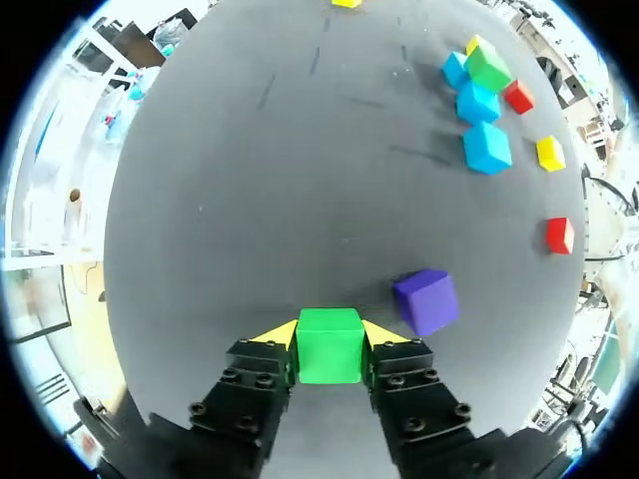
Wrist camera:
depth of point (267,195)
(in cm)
roughly 14 cm
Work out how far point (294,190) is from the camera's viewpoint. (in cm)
roughly 14 cm
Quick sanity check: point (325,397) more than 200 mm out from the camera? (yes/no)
no
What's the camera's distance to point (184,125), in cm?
roughly 13 cm
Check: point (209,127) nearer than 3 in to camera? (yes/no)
no
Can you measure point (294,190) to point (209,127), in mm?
roughly 98 mm
